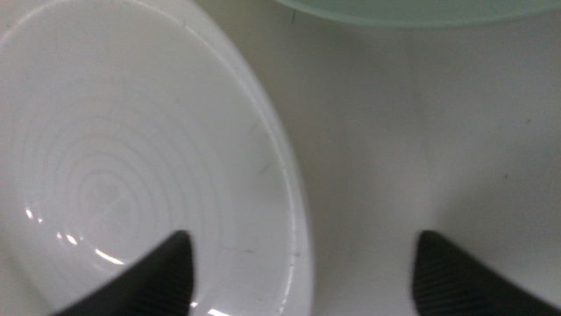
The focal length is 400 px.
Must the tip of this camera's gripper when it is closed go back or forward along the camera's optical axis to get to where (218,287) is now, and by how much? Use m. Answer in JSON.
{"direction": "forward", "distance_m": 0.025}

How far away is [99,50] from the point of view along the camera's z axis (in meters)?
0.142

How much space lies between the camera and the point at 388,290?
122 millimetres

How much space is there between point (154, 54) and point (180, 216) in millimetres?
57

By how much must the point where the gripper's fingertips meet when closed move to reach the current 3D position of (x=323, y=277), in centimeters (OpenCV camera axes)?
(0.8, 0.6, 1.0)

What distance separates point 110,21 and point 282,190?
8.4 cm

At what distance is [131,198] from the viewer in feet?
0.494

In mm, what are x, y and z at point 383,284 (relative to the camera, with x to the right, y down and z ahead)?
(33, 38, 122)

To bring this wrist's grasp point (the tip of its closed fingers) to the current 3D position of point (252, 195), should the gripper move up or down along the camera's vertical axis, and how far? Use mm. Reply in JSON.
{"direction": "up", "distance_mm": 20}

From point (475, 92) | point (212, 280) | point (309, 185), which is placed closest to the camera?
point (475, 92)

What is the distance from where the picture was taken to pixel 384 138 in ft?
0.370

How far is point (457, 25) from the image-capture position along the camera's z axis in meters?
0.101

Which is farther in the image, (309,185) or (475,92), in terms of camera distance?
(309,185)

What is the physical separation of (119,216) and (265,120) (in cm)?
7.4

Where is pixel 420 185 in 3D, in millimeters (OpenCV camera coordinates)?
(41, 7, 112)

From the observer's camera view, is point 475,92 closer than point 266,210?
Yes

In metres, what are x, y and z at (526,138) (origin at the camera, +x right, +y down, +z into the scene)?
(0.063, -0.005, 0.100)

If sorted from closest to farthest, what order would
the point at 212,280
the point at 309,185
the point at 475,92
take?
1. the point at 475,92
2. the point at 309,185
3. the point at 212,280

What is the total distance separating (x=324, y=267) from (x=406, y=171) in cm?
4.1

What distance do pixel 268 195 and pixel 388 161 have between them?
1.53 inches

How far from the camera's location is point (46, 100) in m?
0.157

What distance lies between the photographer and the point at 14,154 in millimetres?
170

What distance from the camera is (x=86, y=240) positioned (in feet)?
0.539

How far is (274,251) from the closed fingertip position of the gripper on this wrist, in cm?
1.5

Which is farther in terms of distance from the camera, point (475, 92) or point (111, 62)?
point (111, 62)

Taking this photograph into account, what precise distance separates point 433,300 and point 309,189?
4.5cm

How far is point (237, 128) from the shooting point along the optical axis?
0.127 metres
